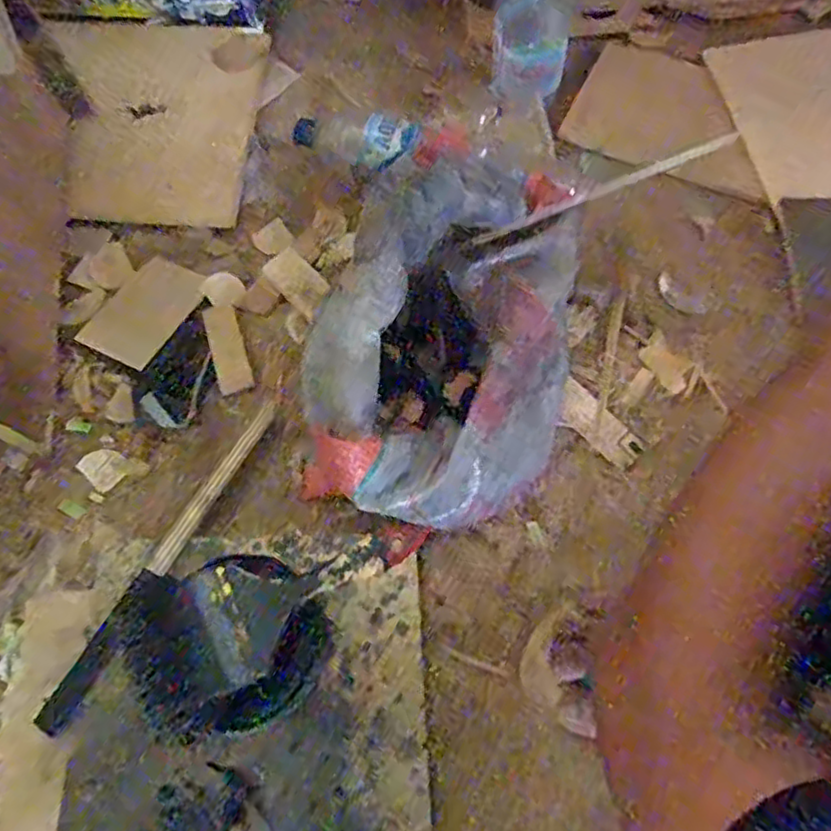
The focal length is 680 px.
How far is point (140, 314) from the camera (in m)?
0.764
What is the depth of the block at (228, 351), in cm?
74.2
